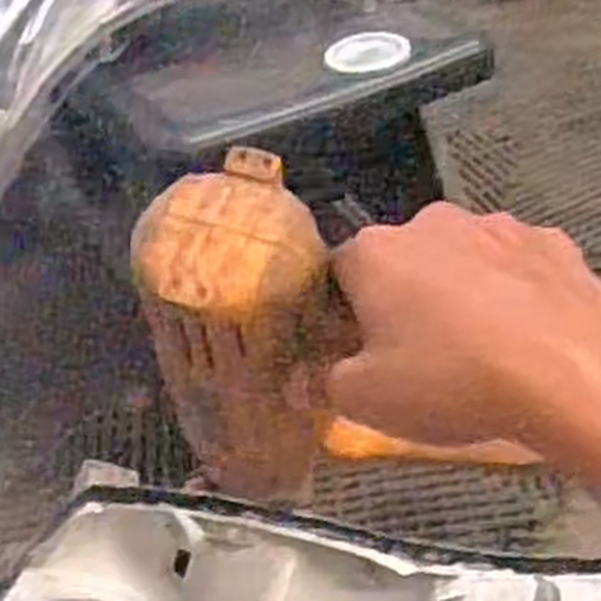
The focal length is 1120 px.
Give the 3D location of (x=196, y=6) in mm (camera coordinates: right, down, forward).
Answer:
(-71, -197, 793)

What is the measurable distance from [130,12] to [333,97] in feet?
0.502

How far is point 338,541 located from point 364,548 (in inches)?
0.62

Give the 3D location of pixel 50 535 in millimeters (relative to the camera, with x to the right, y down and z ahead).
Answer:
(-146, 137, 647)

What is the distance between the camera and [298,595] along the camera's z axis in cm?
63.7

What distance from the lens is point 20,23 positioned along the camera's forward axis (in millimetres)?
785

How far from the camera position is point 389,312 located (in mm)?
371

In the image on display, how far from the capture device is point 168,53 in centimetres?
80.3

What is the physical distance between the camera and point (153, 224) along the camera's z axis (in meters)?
0.419

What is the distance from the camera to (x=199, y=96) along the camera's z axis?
32.29 inches

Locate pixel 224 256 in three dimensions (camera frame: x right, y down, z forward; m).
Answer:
(-0.027, -0.015, 0.407)

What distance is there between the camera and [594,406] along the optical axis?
0.319 meters

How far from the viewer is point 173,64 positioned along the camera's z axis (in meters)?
0.808

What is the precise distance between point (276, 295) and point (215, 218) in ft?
0.120

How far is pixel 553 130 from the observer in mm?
1322

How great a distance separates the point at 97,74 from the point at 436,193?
25.9 centimetres

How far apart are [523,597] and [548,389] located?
365 millimetres
